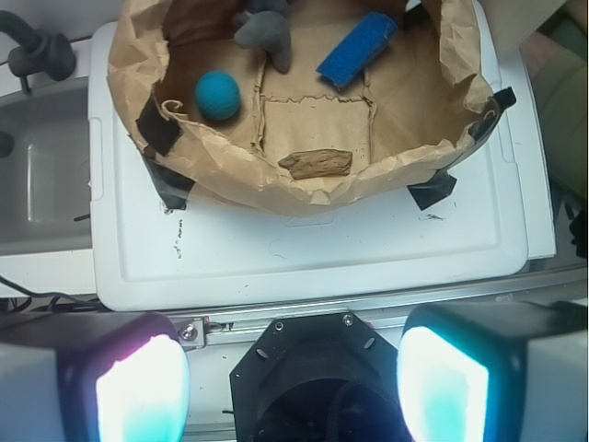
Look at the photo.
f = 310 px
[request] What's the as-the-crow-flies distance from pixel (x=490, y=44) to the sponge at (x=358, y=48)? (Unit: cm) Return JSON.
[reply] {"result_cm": 14.1}
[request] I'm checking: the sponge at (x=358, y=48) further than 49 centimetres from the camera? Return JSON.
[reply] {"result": false}
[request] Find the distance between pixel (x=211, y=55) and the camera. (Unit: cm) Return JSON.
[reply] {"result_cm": 28.6}
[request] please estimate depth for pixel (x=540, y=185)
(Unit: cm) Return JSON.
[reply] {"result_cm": 27.9}
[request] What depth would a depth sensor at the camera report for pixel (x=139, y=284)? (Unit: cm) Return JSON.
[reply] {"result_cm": 27.3}
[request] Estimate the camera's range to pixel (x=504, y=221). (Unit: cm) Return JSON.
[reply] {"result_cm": 27.8}
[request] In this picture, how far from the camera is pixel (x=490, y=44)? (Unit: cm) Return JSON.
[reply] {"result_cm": 27.6}
